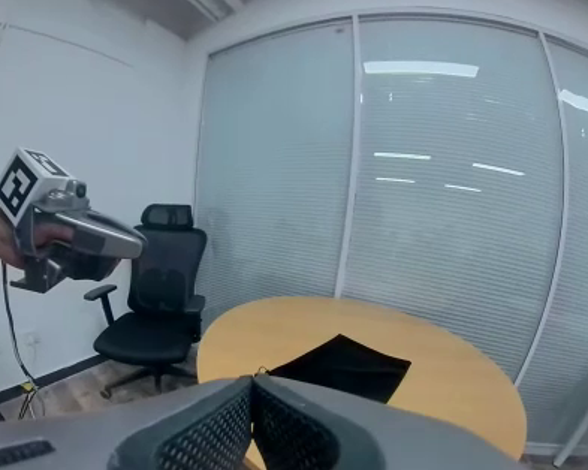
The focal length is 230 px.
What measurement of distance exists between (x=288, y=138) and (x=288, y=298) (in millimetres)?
885

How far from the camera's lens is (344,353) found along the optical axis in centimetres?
59.0

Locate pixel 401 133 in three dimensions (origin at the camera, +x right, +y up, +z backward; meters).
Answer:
(0.532, 0.498, -1.057)

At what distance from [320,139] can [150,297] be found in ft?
4.431

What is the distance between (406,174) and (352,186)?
0.266 metres

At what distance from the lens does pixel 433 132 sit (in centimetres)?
100.2

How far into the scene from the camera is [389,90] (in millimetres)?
1064

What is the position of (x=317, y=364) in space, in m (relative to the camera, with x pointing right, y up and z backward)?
(0.069, -0.326, -0.523)

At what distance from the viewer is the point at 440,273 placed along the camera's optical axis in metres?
1.001

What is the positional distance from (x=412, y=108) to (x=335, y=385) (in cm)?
122.7

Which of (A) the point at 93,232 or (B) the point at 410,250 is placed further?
(B) the point at 410,250

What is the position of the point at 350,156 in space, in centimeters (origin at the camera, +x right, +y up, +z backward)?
(29.4, 40.3, -115.4)

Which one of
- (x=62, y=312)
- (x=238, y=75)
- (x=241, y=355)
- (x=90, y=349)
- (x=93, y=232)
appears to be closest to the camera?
(x=93, y=232)

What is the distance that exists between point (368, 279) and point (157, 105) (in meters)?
1.672

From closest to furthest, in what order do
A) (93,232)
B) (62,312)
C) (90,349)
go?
(93,232)
(62,312)
(90,349)

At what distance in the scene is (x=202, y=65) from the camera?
1.473 meters

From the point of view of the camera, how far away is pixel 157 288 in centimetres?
119.5

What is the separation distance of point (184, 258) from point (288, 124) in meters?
1.006

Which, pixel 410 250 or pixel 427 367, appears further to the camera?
pixel 410 250

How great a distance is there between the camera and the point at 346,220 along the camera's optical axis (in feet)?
3.830

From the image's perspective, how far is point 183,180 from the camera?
1.474 meters

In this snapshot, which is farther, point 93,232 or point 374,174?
point 374,174

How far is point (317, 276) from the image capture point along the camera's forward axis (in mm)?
1237
